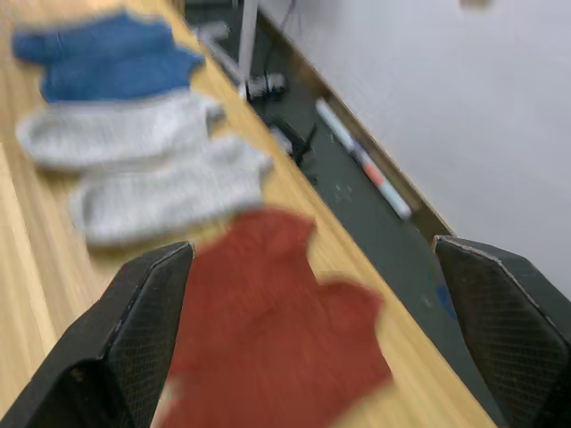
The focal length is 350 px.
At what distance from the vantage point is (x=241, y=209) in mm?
325

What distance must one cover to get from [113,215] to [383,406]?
0.821 feet

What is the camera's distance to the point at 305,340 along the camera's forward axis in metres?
0.264

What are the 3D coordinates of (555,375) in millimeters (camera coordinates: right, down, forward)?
(47, 28, 60)

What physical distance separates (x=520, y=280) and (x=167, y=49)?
1.621 ft

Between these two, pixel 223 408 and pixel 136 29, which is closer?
pixel 223 408

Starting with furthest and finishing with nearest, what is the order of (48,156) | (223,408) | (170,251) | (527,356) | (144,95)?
1. (144,95)
2. (48,156)
3. (223,408)
4. (170,251)
5. (527,356)

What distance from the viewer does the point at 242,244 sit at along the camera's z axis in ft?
0.984

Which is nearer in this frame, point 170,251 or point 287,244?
point 170,251

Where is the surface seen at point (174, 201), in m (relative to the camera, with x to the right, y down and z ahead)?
(-0.097, -0.009, 0.303)

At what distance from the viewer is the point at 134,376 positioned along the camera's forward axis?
0.215 feet

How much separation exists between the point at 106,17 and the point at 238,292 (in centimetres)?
43.9

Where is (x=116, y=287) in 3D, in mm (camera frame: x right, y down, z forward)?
(-36, 16, 73)

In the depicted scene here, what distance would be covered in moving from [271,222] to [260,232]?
1.5 cm

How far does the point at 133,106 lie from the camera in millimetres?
375

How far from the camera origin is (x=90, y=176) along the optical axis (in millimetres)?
308

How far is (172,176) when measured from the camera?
32.2 cm

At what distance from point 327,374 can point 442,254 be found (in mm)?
183

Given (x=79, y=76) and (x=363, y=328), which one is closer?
(x=363, y=328)

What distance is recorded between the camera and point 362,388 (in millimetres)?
249

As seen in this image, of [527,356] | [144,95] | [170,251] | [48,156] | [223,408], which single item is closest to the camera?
[527,356]

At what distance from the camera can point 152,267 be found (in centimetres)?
7.8
